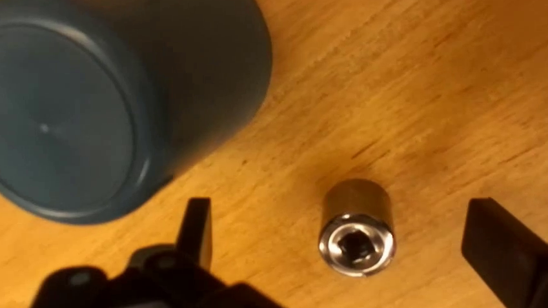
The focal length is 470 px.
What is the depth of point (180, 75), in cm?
11.3
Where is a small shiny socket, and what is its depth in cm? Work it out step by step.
Pixel: (357, 242)
Edges: (356, 179), (356, 276)
Size in pixels = 276 − 179 = 97 px
Real size ≈ 3.7 cm
Distance = focal length × real size / size in pixels = 470 × 3.7 / 97 = 17.9 cm
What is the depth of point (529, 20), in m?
0.15
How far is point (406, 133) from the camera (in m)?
0.18
